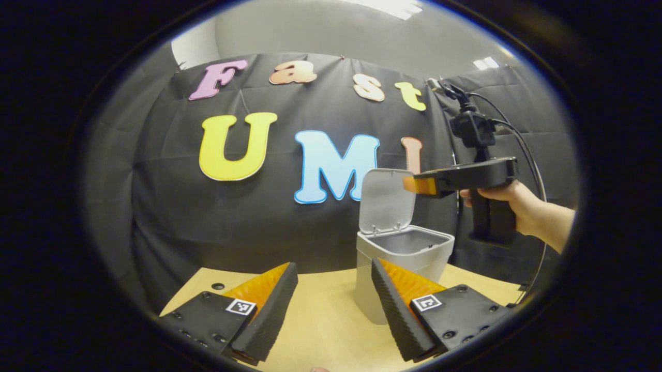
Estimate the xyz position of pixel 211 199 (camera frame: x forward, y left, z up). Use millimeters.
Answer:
(613, 532, -42)

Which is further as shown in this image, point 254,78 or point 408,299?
point 254,78

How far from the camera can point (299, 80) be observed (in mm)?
724

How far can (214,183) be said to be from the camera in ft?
2.021

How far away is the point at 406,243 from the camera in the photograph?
51.7 centimetres

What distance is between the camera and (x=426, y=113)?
0.965 m

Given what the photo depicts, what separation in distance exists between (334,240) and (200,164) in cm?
76.8

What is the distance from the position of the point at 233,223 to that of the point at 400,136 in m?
1.034

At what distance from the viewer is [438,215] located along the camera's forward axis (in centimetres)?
94.5

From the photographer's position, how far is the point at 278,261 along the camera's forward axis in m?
0.687

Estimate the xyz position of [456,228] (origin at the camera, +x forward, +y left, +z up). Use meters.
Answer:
(0.879, -0.892, -0.290)

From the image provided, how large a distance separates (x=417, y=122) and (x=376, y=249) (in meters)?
1.021

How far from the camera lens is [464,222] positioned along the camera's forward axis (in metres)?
0.819

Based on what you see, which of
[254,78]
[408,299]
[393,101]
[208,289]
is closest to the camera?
[408,299]

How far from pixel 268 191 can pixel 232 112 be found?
50.4cm

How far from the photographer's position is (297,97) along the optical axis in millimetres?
720

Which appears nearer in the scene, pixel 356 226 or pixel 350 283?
pixel 350 283

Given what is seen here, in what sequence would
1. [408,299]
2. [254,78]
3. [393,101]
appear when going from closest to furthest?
[408,299]
[254,78]
[393,101]

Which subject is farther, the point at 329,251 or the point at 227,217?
the point at 329,251

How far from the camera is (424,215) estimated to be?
0.911 m

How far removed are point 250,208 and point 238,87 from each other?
758 millimetres

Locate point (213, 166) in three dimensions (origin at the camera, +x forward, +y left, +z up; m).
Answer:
(0.616, 0.531, 0.130)

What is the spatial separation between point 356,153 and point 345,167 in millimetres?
98
